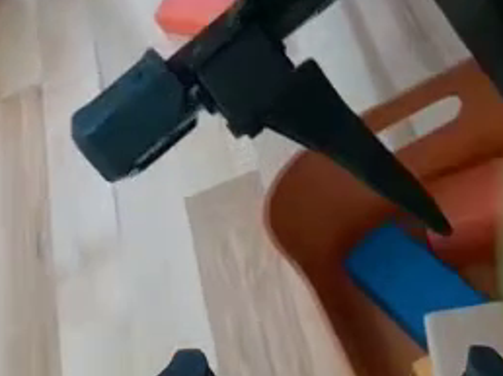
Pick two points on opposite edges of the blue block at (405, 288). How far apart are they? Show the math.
Real size ≈ 3.1 cm
Edge pixels: (384, 312), (435, 258)
Size in pixels = √((435 − 384)² + (312 − 258)²) = 74 px
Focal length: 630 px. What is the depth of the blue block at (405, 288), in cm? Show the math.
Depth = focal length × real size ÷ size in pixels = 630 × 3.1 ÷ 74 = 26.4 cm
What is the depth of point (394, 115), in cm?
25.9
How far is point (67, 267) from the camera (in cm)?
37.1
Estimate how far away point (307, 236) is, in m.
0.272
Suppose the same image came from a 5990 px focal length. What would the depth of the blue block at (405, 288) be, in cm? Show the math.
Depth = focal length × real size ÷ size in pixels = 5990 × 3.1 ÷ 74 = 250.9 cm
